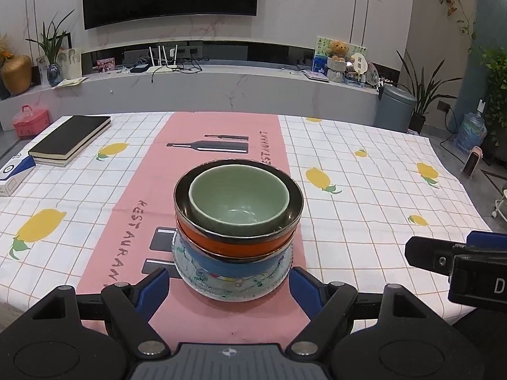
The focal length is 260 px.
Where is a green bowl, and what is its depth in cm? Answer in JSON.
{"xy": [234, 199], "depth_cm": 27.9}
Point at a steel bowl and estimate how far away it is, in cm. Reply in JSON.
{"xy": [183, 213], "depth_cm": 23.9}
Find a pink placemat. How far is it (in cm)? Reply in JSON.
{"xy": [187, 316], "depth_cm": 28.3}
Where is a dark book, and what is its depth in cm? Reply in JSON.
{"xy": [71, 138], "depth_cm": 56.2}
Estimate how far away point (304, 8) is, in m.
1.37
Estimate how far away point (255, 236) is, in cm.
22.9
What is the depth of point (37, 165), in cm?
51.8
